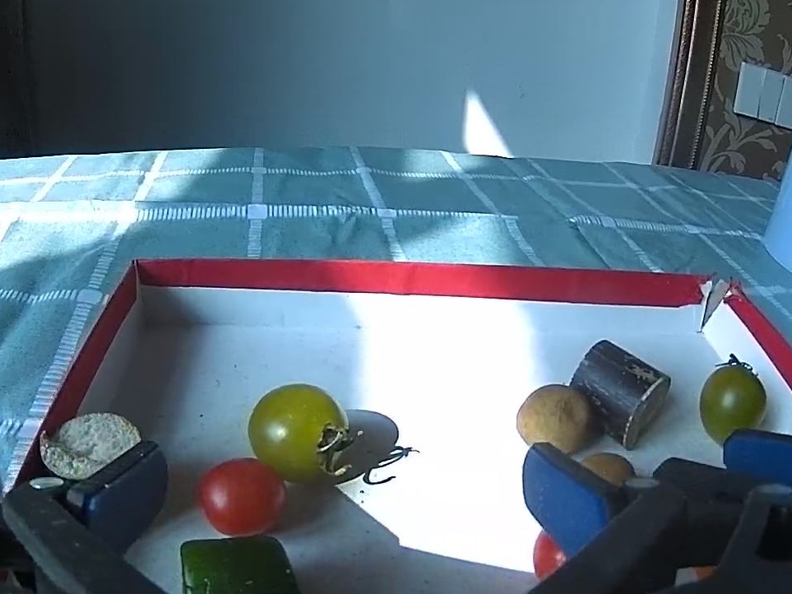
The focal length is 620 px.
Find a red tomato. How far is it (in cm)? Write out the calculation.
Location: (242, 494)
Edges: (198, 497), (284, 497)
Span in the image = 284 - 198 = 86 px
Real span ≈ 2.7 cm
Distance from the camera = focal length * real span / span in the image = 620 * 2.7 / 86 = 19.5 cm
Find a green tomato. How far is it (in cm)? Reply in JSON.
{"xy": [731, 401], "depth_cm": 22.3}
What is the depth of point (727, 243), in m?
0.446
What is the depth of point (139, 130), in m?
1.117
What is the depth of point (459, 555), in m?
0.189
